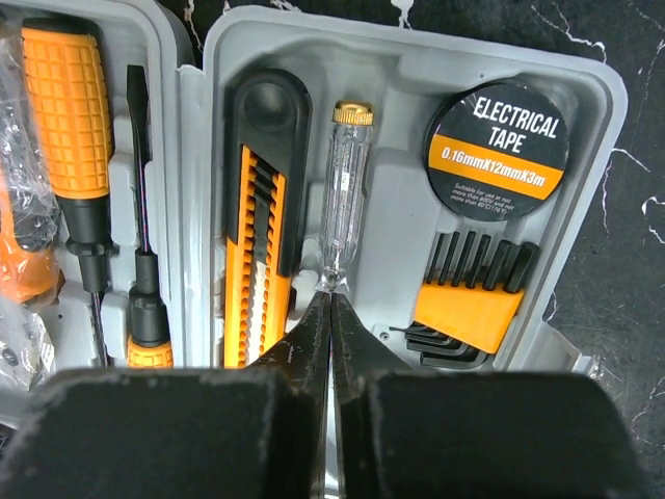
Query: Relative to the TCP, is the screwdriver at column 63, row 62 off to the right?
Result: No
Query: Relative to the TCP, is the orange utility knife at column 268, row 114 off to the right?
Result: No
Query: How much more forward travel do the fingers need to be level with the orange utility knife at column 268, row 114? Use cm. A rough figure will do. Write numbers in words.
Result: Three centimetres
